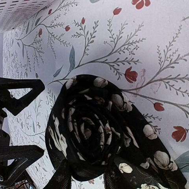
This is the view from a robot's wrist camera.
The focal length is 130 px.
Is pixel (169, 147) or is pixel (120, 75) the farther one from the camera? pixel (120, 75)
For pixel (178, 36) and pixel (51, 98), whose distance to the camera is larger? pixel (51, 98)
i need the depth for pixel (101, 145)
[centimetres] 8.9 cm
